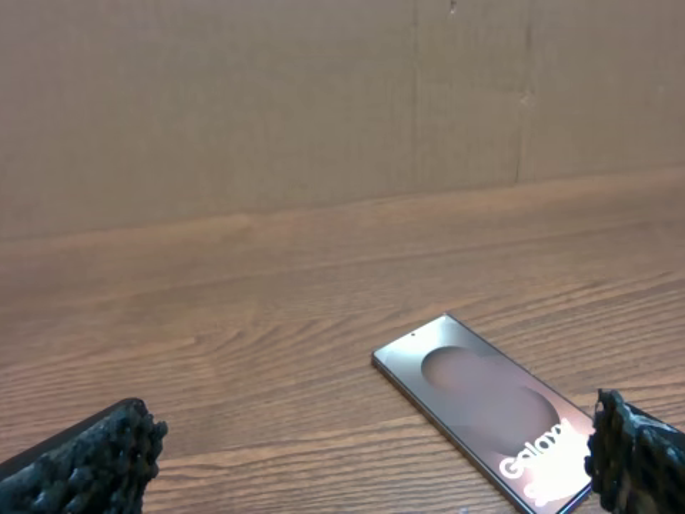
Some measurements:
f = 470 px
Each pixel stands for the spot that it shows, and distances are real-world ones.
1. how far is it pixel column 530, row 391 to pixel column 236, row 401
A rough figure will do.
20 centimeters
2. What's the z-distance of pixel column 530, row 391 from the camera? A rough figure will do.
30 centimeters
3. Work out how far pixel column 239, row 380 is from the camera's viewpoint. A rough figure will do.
35 centimeters
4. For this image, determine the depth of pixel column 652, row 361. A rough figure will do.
32 centimeters
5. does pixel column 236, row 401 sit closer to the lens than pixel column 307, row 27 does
yes
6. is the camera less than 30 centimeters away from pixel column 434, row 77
no
